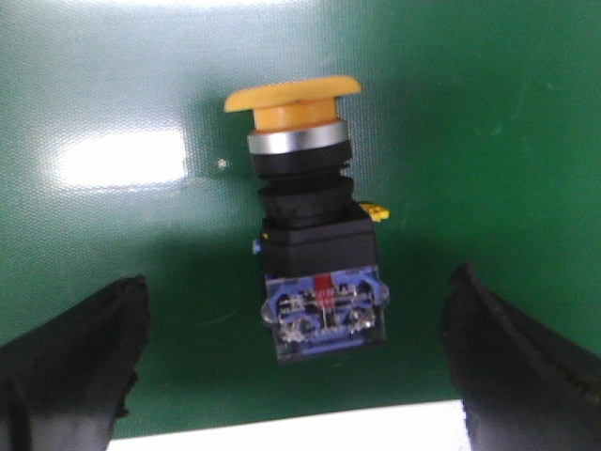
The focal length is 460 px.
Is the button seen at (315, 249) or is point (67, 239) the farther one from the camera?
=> point (67, 239)
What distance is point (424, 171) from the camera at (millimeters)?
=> 160
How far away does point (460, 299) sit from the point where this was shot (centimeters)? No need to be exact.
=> 10
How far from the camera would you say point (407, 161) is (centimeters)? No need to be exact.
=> 16
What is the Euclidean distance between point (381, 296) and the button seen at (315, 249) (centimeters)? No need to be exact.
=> 2
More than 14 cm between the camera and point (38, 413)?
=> No
